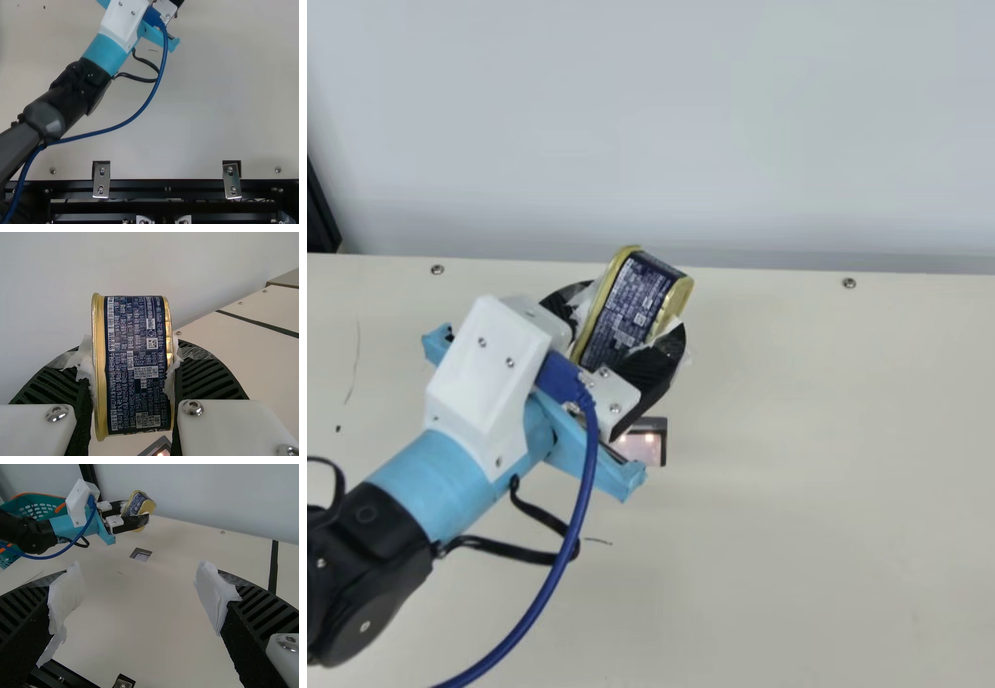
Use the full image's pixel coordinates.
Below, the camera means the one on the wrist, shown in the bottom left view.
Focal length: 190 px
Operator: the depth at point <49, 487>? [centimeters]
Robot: The depth is 99.2 cm.
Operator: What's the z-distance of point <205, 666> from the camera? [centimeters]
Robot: Depth: 40.0 cm.
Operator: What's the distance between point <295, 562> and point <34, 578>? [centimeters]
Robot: Around 80.0 cm.
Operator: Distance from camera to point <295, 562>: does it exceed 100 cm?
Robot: no
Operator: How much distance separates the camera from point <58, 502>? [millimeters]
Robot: It's about 863 mm away.
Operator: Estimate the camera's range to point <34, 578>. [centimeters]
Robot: Around 60.4 cm.
